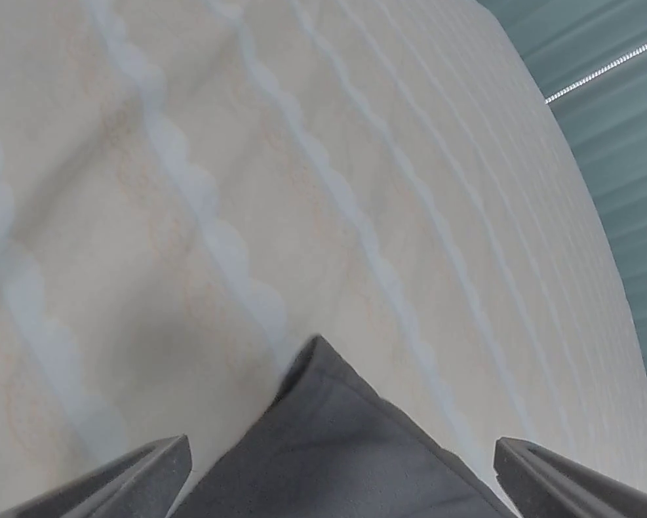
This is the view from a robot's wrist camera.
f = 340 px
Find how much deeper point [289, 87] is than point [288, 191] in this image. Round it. Relative to point [288, 191], point [289, 87] is further back by 0.03 m.
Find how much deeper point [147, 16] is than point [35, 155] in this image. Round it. Relative to point [35, 155], point [147, 16] is further back by 0.05 m.
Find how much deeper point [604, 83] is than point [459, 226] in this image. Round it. Relative to point [459, 226], point [604, 83] is further back by 0.64 m.
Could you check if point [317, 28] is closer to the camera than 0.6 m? yes
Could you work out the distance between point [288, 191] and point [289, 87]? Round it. Between point [288, 191] and point [289, 87], the distance is 0.08 m.
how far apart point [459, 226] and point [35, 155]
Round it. Going straight from point [459, 226] to point [35, 155] covers 0.27 m.
